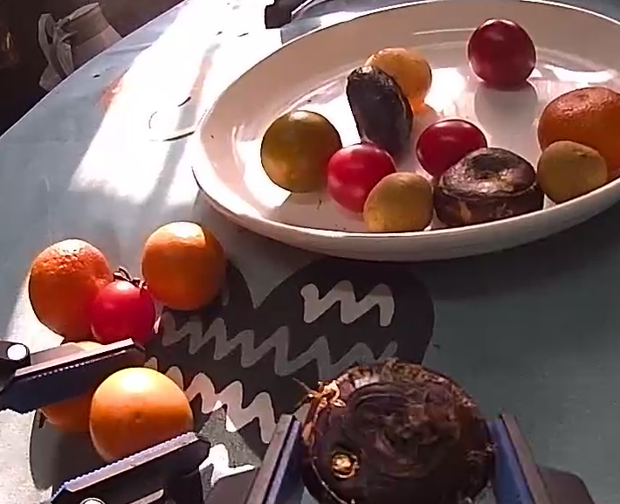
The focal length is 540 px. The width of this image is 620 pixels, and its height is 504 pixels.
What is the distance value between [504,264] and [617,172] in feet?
0.21

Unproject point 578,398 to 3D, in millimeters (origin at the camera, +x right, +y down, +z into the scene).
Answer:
(84, 46, 150)

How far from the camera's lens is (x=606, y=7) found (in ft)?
1.23

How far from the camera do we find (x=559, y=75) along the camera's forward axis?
287 millimetres

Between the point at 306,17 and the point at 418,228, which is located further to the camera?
the point at 306,17

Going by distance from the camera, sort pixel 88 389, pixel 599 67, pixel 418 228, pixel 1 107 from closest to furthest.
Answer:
pixel 88 389
pixel 418 228
pixel 599 67
pixel 1 107

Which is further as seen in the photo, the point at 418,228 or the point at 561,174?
the point at 418,228

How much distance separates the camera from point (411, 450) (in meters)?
0.10

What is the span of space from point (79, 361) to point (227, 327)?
70mm

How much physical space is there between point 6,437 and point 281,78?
26.8 centimetres

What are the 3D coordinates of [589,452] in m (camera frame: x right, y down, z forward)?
(0.082, 0.060, 0.137)

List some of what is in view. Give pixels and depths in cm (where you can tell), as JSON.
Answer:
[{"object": "dark brown water chestnut", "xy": [396, 462]}, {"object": "plate", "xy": [233, 142], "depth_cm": 30.2}]

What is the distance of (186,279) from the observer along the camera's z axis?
22.4cm

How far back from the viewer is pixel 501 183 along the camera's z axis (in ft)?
0.62

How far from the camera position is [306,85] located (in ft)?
1.14

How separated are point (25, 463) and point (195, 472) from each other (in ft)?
0.33

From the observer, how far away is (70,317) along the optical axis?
232 millimetres

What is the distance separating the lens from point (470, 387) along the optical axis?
16.8 cm
